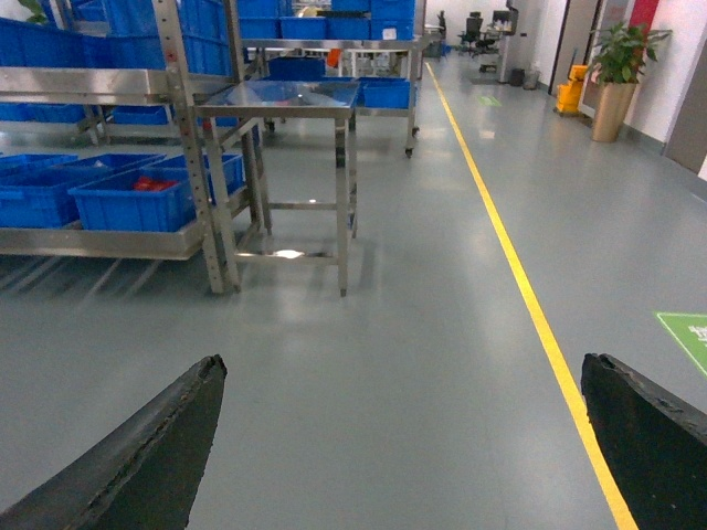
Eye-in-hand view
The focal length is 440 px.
Input: Does the photo show a green floor marking? (yes/no)
Output: yes
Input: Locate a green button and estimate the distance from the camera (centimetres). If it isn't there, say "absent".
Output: absent
Input: If you measured straight from point column 148, row 28 to point column 234, row 35 with a ruler, what would you get, in centimetres? Round it.
Output: approximately 37 centimetres
